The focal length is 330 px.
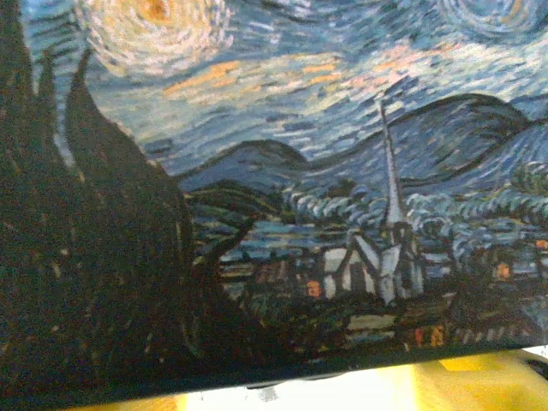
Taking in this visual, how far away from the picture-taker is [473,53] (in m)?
0.063

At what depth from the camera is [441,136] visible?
2.43 inches

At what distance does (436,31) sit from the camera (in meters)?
0.061

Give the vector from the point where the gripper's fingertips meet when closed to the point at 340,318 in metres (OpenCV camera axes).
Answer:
(0.009, -0.014, -0.035)

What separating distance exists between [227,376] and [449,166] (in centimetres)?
5.5

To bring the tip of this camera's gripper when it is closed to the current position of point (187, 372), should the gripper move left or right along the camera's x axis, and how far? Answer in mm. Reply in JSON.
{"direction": "left", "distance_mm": 17}

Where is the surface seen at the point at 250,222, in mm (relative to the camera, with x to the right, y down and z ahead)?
(-5, 3, 57)

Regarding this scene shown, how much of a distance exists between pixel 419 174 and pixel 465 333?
0.031 metres

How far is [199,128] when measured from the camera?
0.056 m

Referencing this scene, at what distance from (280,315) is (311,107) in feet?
0.120

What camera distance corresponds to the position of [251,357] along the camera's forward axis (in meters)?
0.057

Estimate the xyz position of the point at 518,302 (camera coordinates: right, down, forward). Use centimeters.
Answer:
(4.6, 1.8, 6.2)

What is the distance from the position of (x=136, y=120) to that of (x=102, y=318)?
3.3 centimetres

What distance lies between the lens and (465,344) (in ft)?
0.200

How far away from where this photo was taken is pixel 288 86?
58 mm

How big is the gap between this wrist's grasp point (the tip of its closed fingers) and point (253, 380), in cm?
3.7

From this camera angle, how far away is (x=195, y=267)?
5.6 centimetres

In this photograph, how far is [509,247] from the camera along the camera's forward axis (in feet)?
0.205

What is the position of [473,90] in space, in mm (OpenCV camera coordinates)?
(37, -22, 63)

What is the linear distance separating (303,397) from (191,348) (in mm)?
89
